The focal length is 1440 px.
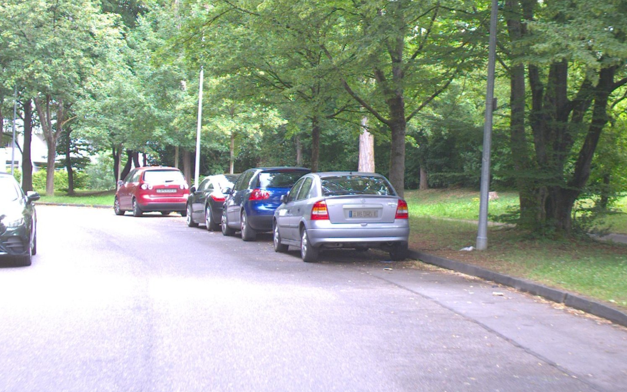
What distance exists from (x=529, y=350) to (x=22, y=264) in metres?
11.9

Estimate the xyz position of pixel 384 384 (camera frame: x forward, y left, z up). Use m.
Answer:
(10.15, -0.50, -1.32)

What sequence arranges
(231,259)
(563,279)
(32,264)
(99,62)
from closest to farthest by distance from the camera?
1. (563,279)
2. (32,264)
3. (231,259)
4. (99,62)

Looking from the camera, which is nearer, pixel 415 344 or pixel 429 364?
pixel 429 364

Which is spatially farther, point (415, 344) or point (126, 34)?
point (126, 34)

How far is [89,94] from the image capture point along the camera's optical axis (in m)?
75.9

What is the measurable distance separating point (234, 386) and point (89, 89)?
197 feet

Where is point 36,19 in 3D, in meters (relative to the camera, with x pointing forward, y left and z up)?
(66.43, 12.80, 8.09)

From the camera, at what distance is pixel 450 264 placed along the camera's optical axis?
2160 centimetres

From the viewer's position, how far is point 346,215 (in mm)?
22192

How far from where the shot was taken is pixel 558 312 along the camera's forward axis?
583 inches

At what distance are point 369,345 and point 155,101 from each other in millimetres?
43498

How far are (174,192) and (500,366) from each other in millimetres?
33329

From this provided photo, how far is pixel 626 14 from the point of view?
1836 centimetres

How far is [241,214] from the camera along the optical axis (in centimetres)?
3096

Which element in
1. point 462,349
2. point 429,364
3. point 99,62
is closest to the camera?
point 429,364

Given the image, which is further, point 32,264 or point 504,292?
point 32,264

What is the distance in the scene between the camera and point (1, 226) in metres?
21.5

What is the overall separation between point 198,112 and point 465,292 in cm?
3903

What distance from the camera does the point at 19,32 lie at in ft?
216

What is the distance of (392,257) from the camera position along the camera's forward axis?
2389cm

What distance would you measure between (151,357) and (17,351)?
119cm

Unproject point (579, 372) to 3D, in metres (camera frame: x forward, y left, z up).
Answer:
(10.80, -2.01, -1.32)
